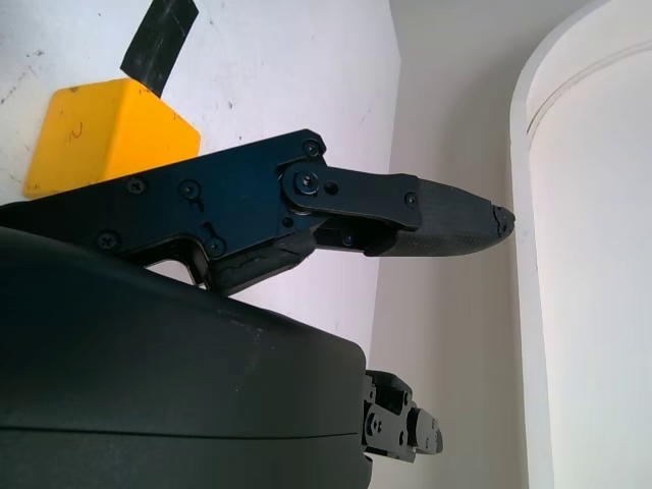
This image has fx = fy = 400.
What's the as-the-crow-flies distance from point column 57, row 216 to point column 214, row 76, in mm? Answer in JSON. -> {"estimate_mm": 246}
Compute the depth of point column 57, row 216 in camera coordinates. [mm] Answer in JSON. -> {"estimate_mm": 68}
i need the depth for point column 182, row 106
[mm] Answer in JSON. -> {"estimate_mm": 253}
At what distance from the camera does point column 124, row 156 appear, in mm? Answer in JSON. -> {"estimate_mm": 157}
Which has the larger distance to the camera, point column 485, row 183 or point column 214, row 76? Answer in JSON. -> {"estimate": "point column 485, row 183"}
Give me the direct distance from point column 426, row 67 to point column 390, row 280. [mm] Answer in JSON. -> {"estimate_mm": 724}
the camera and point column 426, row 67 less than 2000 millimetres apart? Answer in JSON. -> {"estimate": true}
